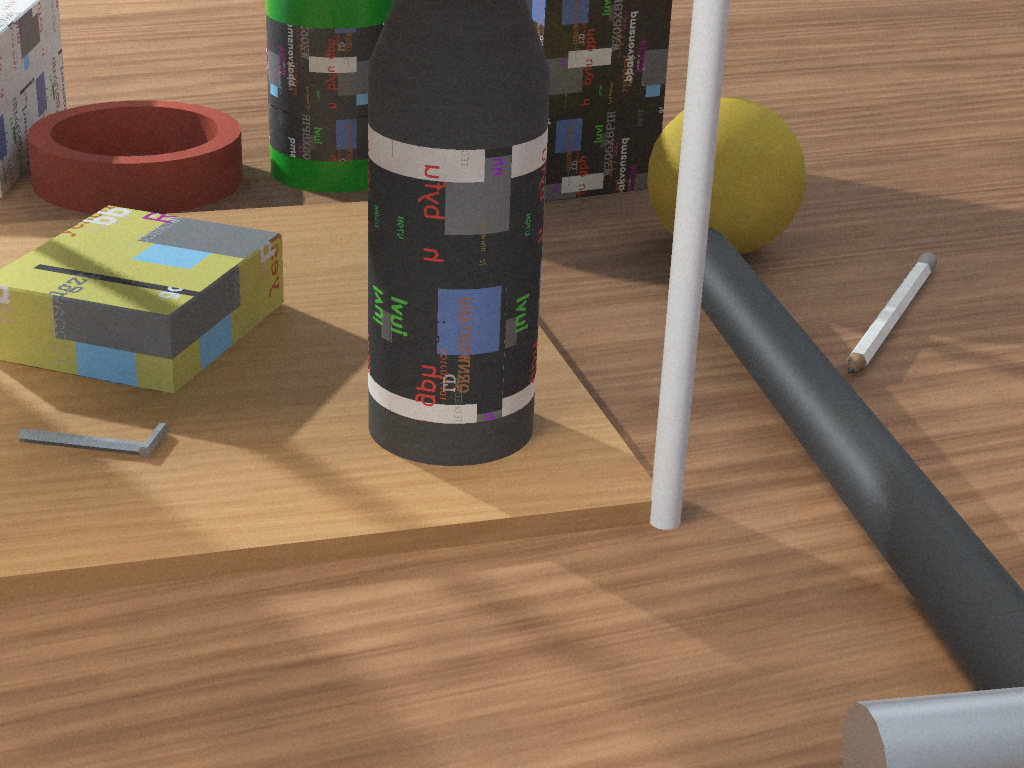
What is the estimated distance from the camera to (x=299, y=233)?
690 millimetres

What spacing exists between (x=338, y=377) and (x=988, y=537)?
0.725ft

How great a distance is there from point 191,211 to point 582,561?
32.5 cm

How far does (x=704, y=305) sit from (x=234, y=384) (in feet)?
0.603

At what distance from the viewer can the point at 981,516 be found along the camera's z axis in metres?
0.513

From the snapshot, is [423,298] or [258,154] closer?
[423,298]

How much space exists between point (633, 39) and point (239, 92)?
0.846 feet

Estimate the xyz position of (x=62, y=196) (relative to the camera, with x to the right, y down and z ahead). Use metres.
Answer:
(-0.199, -0.083, 0.726)

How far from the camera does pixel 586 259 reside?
697 millimetres

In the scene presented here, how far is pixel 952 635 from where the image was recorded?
0.430m

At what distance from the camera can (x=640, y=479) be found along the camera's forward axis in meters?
0.510

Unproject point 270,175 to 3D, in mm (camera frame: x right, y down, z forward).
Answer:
(-114, -99, 778)

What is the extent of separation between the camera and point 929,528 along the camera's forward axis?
45.8 centimetres

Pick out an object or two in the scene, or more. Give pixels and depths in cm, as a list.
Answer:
- pencil (891,313): 63.7 cm

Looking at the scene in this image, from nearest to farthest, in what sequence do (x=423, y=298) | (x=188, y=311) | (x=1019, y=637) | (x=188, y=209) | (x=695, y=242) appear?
(x=1019, y=637), (x=695, y=242), (x=423, y=298), (x=188, y=311), (x=188, y=209)

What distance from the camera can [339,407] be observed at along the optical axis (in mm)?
547

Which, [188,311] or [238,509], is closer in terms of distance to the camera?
[238,509]

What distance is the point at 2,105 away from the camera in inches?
28.82
